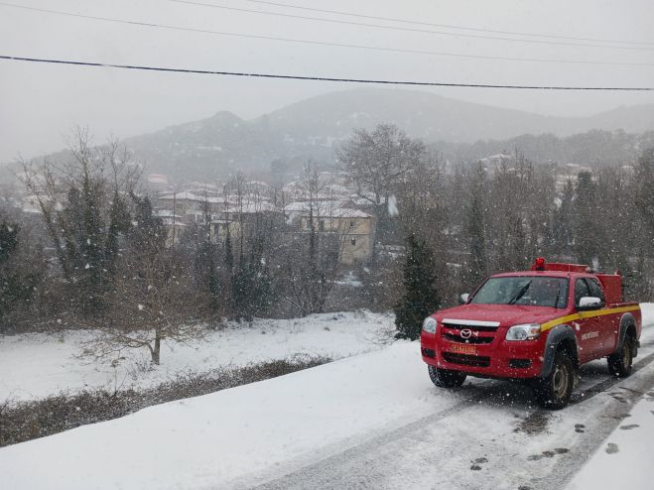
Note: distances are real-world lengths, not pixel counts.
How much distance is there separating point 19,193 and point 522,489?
65306 millimetres

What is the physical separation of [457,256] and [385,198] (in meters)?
23.6

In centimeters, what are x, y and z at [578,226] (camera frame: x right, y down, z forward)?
(2448, -179, 4797)

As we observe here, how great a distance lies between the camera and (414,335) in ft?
77.2

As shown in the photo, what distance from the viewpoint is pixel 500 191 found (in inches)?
1957

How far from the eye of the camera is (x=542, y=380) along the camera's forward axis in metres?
6.49

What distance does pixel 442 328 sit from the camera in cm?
712

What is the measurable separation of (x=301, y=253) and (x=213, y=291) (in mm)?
10662

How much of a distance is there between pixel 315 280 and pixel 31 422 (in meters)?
39.3

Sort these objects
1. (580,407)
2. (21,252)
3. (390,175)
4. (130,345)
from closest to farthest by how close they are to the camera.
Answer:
(580,407) < (130,345) < (21,252) < (390,175)

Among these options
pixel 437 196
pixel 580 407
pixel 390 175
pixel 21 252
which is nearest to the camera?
pixel 580 407

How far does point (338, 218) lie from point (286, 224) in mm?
6236

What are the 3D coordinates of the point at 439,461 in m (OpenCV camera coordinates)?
(1.12, 2.17, 4.93)

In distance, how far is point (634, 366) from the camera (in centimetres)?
1015

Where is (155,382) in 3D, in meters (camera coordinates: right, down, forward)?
(-8.99, 7.19, 25.75)

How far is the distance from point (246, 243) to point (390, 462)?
1962 inches

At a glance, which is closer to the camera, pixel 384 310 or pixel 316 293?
pixel 384 310

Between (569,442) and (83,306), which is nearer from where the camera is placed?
(569,442)

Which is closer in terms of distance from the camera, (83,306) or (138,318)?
(138,318)

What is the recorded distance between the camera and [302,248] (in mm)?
53688

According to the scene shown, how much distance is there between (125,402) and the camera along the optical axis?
11.7 m

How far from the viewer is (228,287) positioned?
46906 mm

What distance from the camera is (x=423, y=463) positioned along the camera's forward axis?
192 inches
